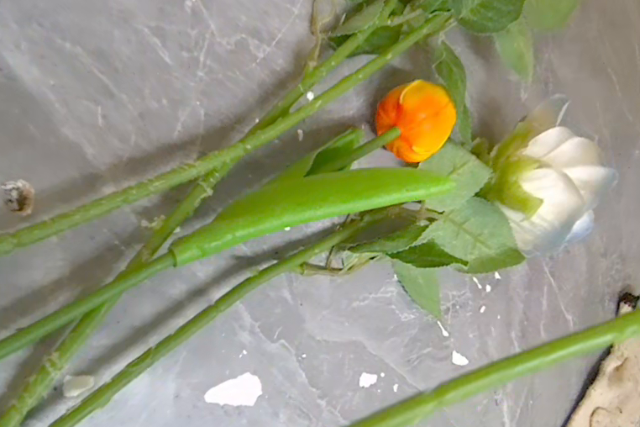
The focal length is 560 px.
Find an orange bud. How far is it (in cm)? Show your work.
Pixel: (418, 118)
Edges: (395, 88), (437, 151)
Apparent span = √((437 - 395)² + (151 - 88)²) = 76 px
Real span ≈ 3.4 cm
Distance = focal length × real span / apparent span = 560 × 3.4 / 76 = 25.1 cm
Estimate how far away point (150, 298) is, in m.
0.200
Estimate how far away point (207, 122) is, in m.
0.217
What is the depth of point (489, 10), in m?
0.300
